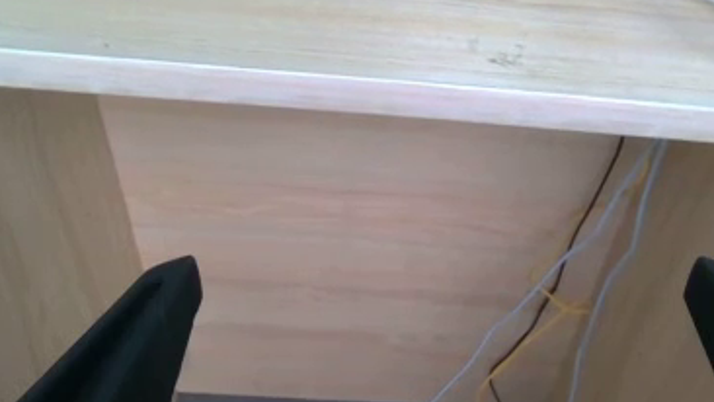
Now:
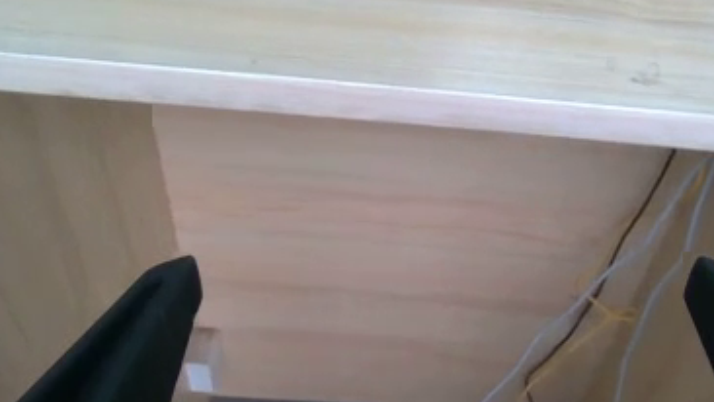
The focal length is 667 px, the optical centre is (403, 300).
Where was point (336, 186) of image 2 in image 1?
[288, 180]
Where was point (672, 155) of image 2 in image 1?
[619, 143]
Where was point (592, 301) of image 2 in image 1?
[547, 294]
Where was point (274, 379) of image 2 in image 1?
[238, 375]
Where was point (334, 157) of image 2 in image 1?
[284, 150]
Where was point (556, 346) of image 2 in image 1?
[517, 339]
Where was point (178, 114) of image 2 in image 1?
[125, 108]
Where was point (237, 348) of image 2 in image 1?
[198, 344]
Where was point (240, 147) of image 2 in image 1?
[190, 141]
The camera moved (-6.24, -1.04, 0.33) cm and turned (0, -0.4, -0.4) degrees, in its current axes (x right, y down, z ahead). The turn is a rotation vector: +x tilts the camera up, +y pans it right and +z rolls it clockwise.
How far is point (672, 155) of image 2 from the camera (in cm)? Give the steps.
Match in image 1: (619, 143)
Lens distortion: small
Corrected for the turn = (619, 143) rotated by (0, 0.4, 0.4) degrees = (625, 144)
Shift in x = 625 - 672 = -47 px
Pixels from centre = 625 - 403 = 222 px
Depth = (focal length × move right - pixels from centre × move ahead) / shift = (667 × (-6.24) - 222 × 0.33) / (-47) = (-4162.08 - 73.26) / (-47) = -4235.34 / (-47) = 90.1 cm
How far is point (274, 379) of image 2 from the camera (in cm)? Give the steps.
Match in image 1: (238, 375)
Lens distortion: small
Corrected for the turn = (238, 375) rotated by (0, 0.4, 0.4) degrees = (242, 374)
Shift in x = 242 - 274 = -32 px
Pixels from centre = 242 - 403 = -161 px
Depth = (focal length × move right - pixels from centre × move ahead) / shift = (667 × (-6.24) - (-161) × 0.33) / (-32) = (-4162.08 - (-53.13)) / (-32) = -4108.95 / (-32) = 128.4 cm
